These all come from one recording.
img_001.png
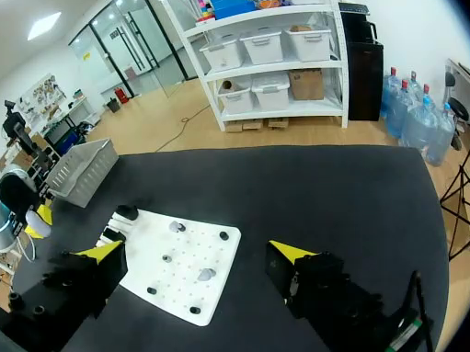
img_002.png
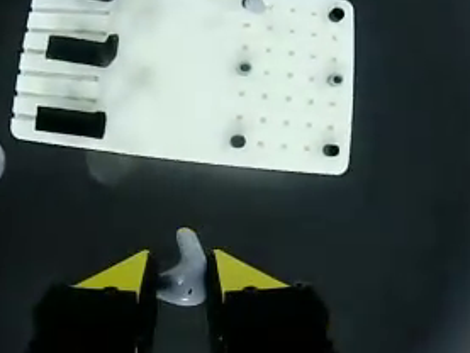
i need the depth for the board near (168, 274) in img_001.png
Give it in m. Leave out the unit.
0.263
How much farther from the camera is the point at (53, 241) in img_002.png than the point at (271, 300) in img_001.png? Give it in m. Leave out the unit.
0.080
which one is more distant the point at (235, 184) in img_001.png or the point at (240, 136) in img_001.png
point at (240, 136) in img_001.png
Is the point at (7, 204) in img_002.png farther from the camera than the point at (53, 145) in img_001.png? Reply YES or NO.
NO
